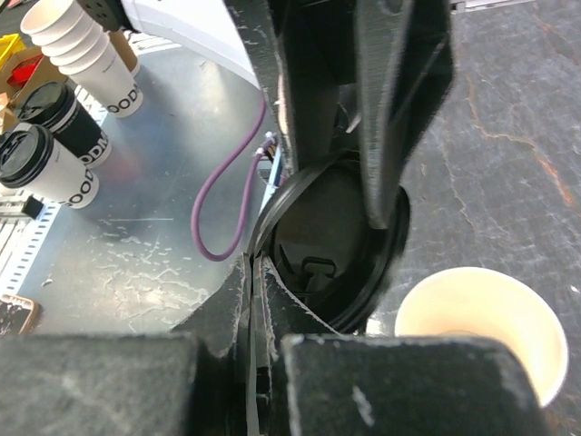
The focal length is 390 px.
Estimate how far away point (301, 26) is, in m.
0.158
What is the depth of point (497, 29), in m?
0.475
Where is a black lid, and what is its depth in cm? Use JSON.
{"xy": [42, 106], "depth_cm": 53.0}
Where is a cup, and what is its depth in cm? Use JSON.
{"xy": [469, 302], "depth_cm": 25.7}
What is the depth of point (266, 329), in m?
0.081
